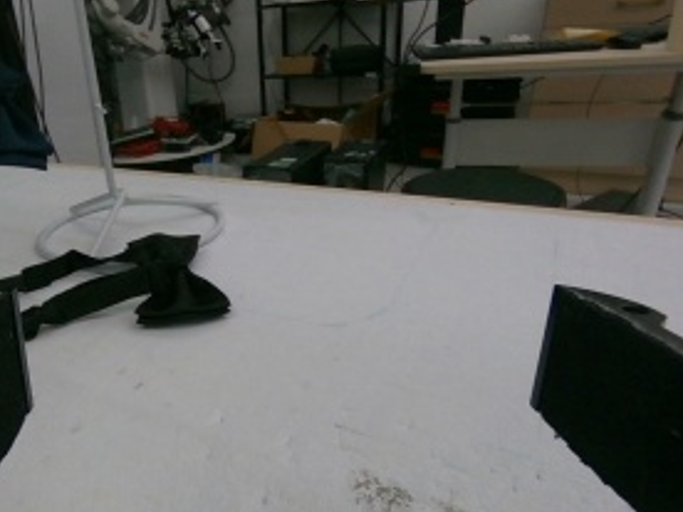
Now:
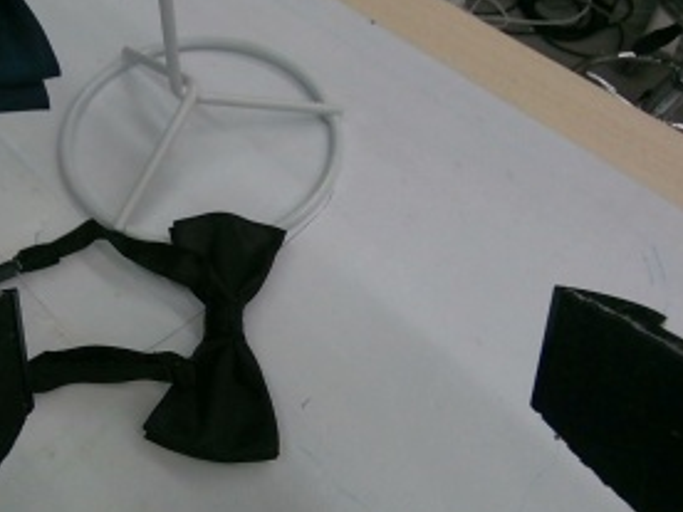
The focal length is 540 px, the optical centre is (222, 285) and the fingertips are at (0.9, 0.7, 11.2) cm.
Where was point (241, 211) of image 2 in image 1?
[168, 233]
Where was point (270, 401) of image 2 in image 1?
[217, 287]
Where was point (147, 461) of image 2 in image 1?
[143, 337]
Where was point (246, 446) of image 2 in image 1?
[205, 302]
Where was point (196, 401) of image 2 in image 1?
[167, 297]
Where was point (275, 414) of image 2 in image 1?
[222, 291]
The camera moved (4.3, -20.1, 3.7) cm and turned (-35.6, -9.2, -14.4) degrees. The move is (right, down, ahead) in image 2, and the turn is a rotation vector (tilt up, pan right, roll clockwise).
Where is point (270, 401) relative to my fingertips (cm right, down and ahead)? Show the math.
Same point in image 1: (217, 287)
Lens distortion: small
With the camera's turn undone = (217, 287) rotated by (35.6, 9.2, 14.4) degrees = (365, -86)
Disparity in y = -86 - 401 = -487 px
Pixels from centre = -86 - 285 = -371 px
Depth = (focal length * move down - pixels from centre * move ahead) / disparity = (540 * (-20.1) - (-371) * 3.7) / (-487) = (-10854 - (-1372.7)) / (-487) = -9481.3 / (-487) = 19.5 cm
Right of the camera = (x - centre x) * depth / focal length = (270 - 222) * 19.5 / 540 = 1.7 cm
Down from the camera = (y - centre y) * depth / focal length = (401 - 285) * 19.5 / 540 = 4.2 cm
Offset = (right, down, depth) - fingertips = (1.7, 4.2, 19.5) - (0.9, 0.7, 11.2) = (0.8, 3.5, 8.3) cm
If I closed now, would that point be between the fingertips? no
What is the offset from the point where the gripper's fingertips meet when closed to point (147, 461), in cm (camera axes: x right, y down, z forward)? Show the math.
Same point in image 1: (143, 337)
Lens distortion: small
With the camera's turn undone = (143, 337) rotated by (35.6, 9.2, 14.4) degrees = (263, -37)
Disparity in y = -37 - 461 = -498 px
Pixels from centre = -37 - 285 = -322 px
Depth = (focal length * move down - pixels from centre * move ahead) / disparity = (540 * (-20.1) - (-322) * 3.7) / (-498) = (-10854 - (-1191.4)) / (-498) = -9662.6 / (-498) = 19.4 cm
Right of the camera = (x - centre x) * depth / focal length = (147 - 222) * 19.4 / 540 = -2.7 cm
Down from the camera = (y - centre y) * depth / focal length = (461 - 285) * 19.4 / 540 = 6.3 cm
Offset = (right, down, depth) - fingertips = (-2.7, 6.3, 19.4) - (0.9, 0.7, 11.2) = (-3.6, 5.6, 8.2) cm
If I closed now, would that point be between the fingertips? no
